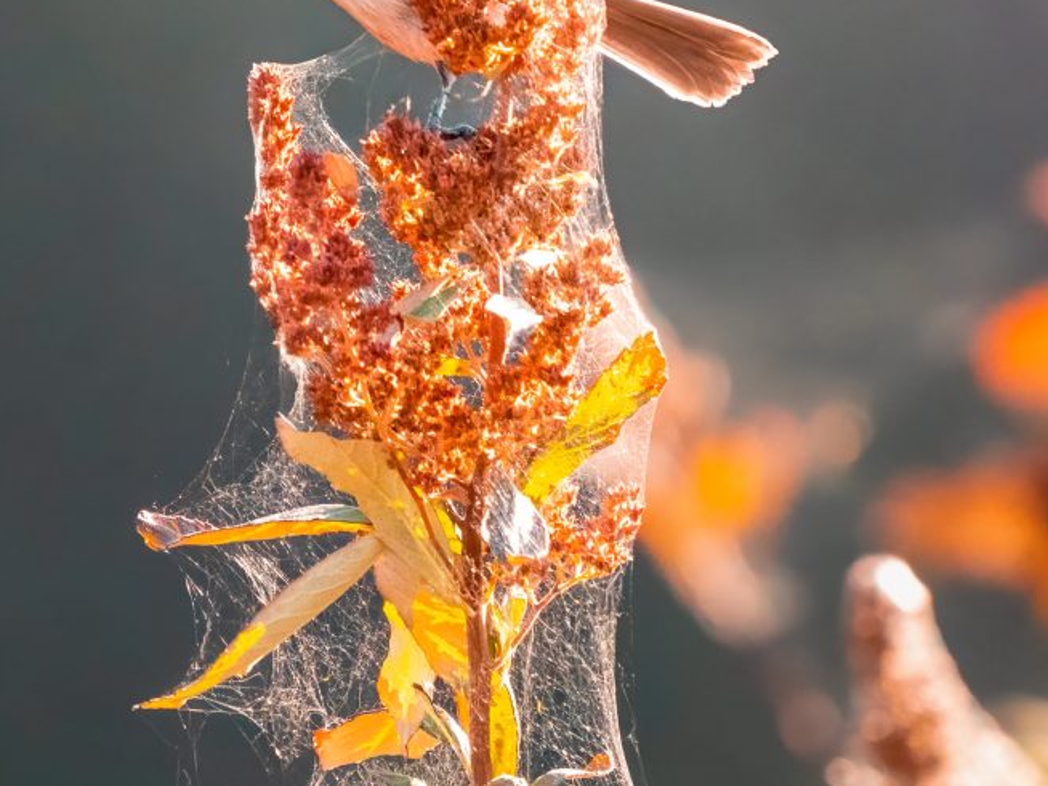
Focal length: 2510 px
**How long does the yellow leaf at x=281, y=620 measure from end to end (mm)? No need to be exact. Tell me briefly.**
Estimated 54 millimetres.

